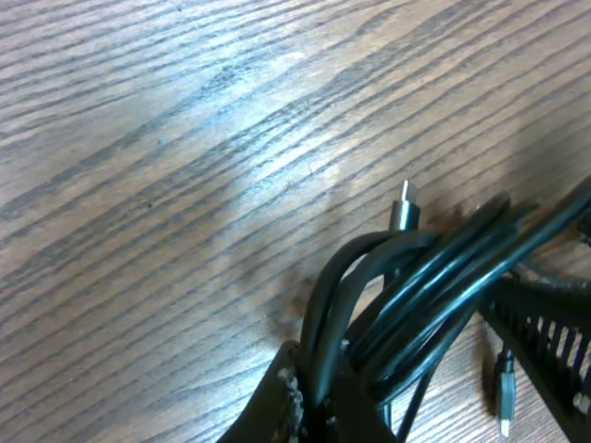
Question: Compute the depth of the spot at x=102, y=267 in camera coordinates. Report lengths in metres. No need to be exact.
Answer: ~0.17m

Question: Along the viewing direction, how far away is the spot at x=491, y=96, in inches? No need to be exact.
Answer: ~8in

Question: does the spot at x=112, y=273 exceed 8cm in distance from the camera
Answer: Yes

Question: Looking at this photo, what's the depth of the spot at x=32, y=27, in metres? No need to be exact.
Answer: ~0.15m

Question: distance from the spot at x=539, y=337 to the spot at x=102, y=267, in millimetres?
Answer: ~181mm

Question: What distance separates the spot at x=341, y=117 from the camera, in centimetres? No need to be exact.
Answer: ~18cm

